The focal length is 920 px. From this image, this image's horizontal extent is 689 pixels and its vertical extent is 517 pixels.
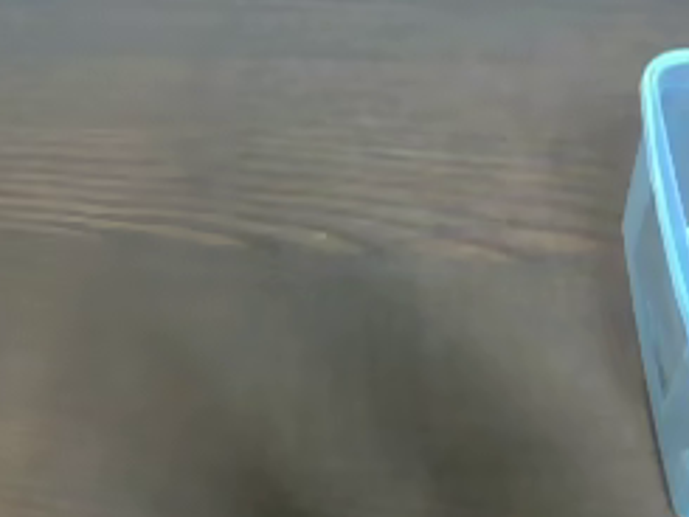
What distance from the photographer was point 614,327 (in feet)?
1.431

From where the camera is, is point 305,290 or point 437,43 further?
point 437,43

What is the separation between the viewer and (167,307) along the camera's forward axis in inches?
17.59

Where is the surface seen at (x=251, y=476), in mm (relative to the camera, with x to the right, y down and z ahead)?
(-41, 95, 394)

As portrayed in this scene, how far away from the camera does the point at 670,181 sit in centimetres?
35.9

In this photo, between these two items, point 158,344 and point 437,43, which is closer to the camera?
point 158,344

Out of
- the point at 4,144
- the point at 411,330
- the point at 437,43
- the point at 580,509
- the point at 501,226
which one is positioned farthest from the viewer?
the point at 437,43

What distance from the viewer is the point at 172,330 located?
439mm

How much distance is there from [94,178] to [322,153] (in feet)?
0.417

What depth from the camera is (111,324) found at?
0.442 m

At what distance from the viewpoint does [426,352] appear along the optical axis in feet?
1.409

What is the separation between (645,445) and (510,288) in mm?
95

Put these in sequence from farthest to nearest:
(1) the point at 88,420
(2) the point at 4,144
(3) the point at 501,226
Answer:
1. (2) the point at 4,144
2. (3) the point at 501,226
3. (1) the point at 88,420

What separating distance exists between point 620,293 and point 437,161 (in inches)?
4.65

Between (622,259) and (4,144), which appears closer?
(622,259)

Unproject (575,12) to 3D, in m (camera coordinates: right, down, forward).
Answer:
(0.135, -0.146, 0.567)

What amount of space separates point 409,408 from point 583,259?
4.66 inches

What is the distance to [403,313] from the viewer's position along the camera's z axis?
44.2 centimetres

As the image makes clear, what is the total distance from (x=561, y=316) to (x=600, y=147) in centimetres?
11.2

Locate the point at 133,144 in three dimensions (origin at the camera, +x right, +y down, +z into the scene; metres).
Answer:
(-0.121, -0.065, 0.514)

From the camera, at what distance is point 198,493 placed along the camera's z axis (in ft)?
1.278

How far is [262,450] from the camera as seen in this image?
401mm

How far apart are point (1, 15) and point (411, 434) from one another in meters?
0.397
